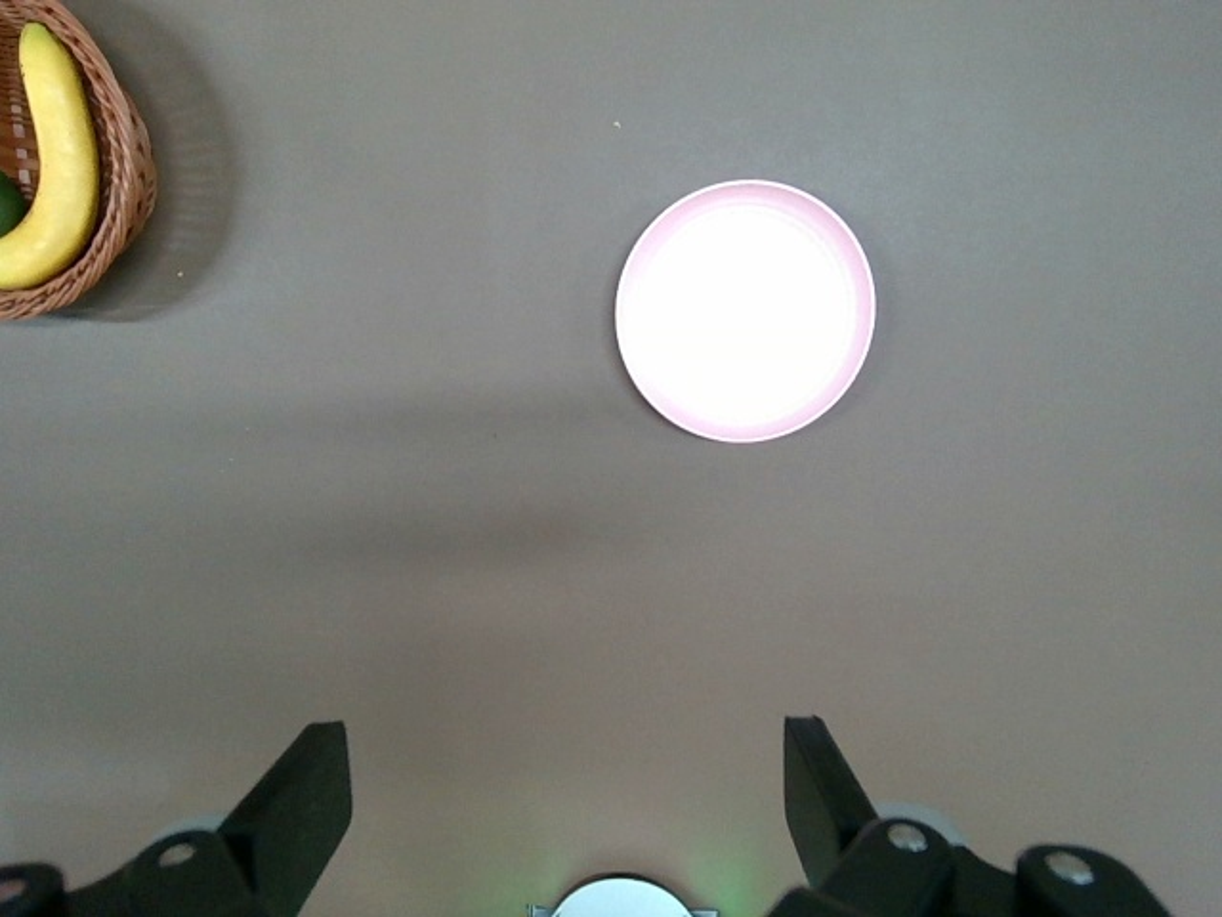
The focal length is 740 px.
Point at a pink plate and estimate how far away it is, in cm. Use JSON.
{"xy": [745, 312], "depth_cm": 57.6}
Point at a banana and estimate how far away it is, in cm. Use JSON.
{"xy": [56, 163], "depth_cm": 53.1}
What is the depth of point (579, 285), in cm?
58.7
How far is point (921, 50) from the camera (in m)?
0.537
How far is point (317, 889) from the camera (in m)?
0.728
